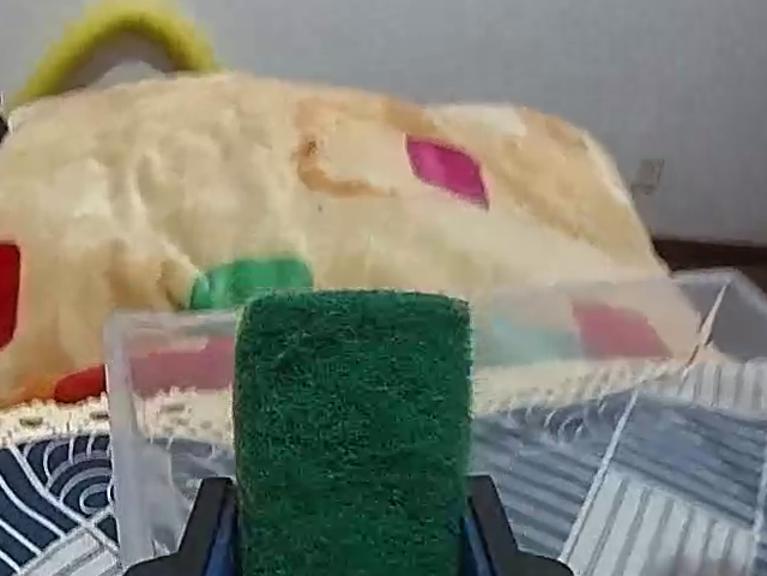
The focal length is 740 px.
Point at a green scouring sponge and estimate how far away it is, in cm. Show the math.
Position in the image: (352, 385)
Opposite edges: (240, 497), (464, 497)
Span in pixels = 464 - 240 = 224 px
Real span ≈ 3.2 cm
Depth = focal length · real span / span in pixels = 740 · 3.2 / 224 = 10.6 cm
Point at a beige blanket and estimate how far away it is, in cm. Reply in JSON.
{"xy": [219, 190], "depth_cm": 61.8}
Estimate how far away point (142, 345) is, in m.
0.218
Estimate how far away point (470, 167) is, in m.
0.748
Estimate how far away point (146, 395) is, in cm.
23.2
